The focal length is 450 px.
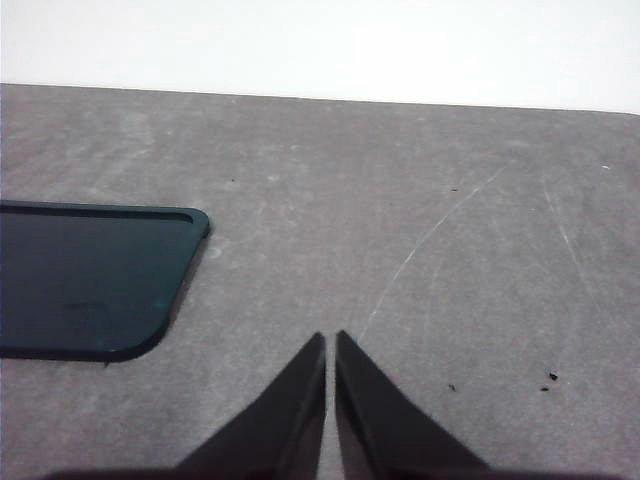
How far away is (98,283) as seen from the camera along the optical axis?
0.308m

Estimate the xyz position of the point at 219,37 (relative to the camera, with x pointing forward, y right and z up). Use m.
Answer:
(0.645, -0.154, 0.287)

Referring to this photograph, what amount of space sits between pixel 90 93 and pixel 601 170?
68.7cm

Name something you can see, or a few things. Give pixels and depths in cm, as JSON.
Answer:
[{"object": "dark tray", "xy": [84, 275], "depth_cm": 31.5}]

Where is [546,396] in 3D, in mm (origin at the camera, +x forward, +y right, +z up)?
(253, 122, -88)

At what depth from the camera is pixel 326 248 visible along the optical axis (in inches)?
14.30

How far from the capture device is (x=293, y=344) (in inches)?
10.88

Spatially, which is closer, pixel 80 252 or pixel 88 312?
pixel 88 312

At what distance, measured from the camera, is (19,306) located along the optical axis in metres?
0.286

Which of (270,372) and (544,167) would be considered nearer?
(270,372)

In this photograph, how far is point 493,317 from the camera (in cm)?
30.5

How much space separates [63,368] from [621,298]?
368 millimetres

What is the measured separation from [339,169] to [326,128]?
0.126 metres

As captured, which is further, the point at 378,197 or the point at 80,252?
the point at 378,197

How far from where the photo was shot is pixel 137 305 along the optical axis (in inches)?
11.48

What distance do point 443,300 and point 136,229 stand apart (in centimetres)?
24.6

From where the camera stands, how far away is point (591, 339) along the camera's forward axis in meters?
0.291

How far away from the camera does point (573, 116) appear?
0.688 meters
